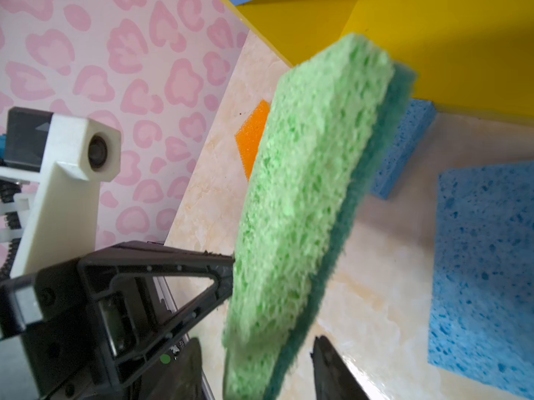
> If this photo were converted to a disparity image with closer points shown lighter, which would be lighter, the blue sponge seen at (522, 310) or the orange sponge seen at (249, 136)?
the blue sponge
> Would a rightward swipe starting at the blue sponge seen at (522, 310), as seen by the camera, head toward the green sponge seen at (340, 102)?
no
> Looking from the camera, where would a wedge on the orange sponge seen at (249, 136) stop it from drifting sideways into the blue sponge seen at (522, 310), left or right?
right
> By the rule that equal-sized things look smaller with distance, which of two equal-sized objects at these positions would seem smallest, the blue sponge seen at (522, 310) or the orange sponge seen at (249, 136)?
the orange sponge
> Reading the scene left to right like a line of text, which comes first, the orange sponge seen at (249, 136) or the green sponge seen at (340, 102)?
the orange sponge
